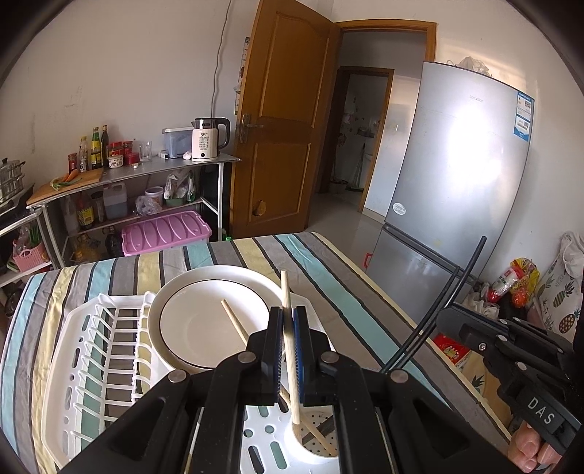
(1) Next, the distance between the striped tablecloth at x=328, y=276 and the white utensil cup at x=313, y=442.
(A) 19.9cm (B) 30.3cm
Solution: (B)
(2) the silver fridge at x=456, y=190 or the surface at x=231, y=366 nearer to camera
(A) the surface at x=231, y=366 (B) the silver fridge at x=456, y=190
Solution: (A)
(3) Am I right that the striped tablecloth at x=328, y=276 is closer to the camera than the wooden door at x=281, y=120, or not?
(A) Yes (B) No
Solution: (A)
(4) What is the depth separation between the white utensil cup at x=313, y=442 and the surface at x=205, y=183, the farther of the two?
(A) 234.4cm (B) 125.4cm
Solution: (B)
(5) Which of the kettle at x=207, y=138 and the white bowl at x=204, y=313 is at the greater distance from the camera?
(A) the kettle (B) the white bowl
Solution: (A)
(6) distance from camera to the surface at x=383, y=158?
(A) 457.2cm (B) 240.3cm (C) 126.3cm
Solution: (B)
